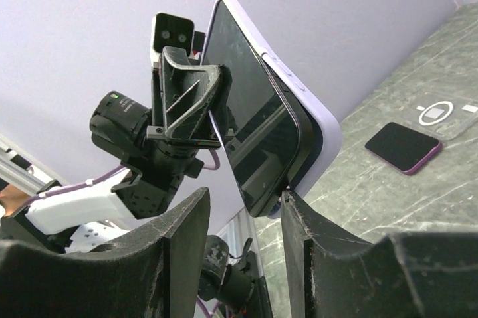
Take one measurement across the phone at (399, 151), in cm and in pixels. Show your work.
Real size ≈ 7.3 cm
Edges: (391, 165), (413, 130)
Apparent size = √((413 - 391)² + (165 - 130)²) = 41 px
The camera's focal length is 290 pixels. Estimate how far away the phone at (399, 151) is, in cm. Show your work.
Depth = focal length · real size / apparent size = 290 · 7.3 / 41 = 51.6 cm
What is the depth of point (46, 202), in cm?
42.0
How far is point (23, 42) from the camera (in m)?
0.612
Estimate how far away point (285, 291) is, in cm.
47.3
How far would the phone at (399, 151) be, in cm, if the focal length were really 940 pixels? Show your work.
Depth = focal length · real size / apparent size = 940 · 7.3 / 41 = 167.4 cm
